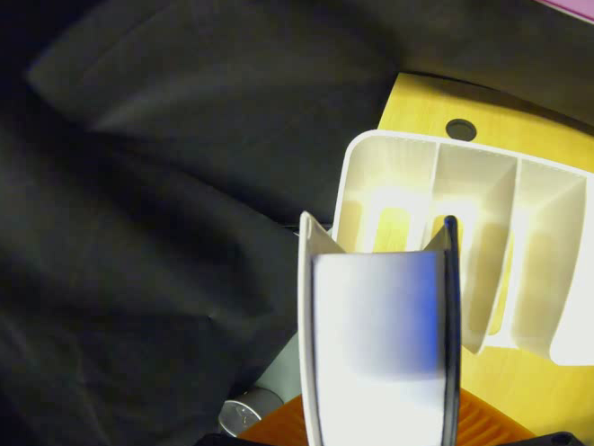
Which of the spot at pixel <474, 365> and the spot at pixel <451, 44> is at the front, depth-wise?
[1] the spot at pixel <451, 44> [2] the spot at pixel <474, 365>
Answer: 1
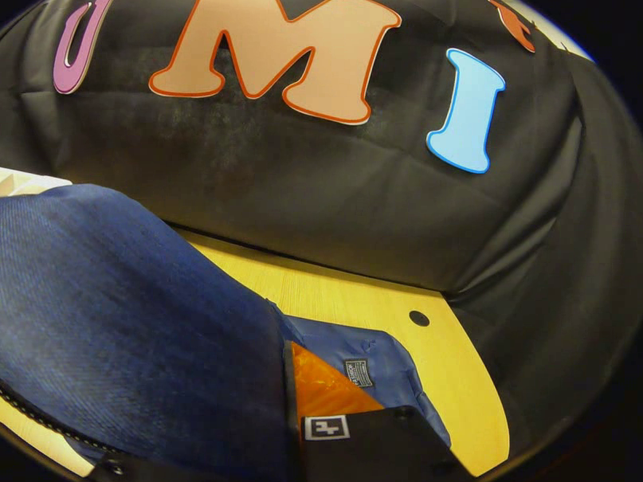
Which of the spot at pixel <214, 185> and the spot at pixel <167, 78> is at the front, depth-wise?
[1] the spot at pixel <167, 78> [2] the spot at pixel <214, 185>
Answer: 1
